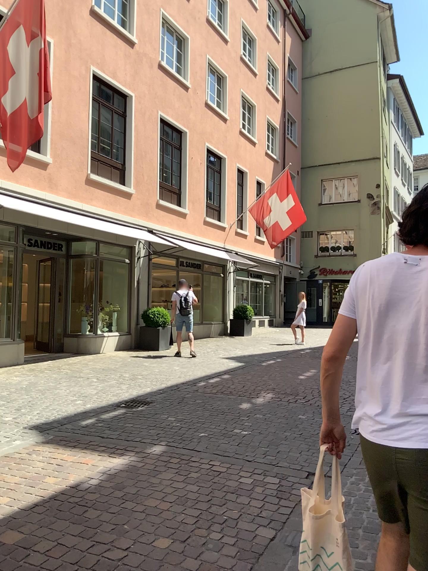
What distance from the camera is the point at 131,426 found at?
4.92 m

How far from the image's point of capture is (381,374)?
4.75ft

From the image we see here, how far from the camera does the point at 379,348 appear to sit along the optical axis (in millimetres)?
1459

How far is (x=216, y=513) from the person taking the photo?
10.0 feet

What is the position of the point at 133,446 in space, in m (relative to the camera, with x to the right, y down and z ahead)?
(-0.73, 1.46, 4.28)

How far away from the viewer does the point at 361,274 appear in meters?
1.53

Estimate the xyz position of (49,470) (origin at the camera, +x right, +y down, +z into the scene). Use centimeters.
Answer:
(-127, 142, 363)

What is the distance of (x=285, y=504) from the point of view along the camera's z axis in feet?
10.6

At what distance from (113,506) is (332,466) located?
6.22 ft

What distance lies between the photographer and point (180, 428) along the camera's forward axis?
15.9ft

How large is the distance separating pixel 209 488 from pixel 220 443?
1.00 metres

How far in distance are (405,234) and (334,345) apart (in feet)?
1.40

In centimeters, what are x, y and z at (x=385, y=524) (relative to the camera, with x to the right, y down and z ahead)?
(56, 78, 155)

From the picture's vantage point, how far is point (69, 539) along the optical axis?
2654 mm

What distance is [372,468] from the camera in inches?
57.1
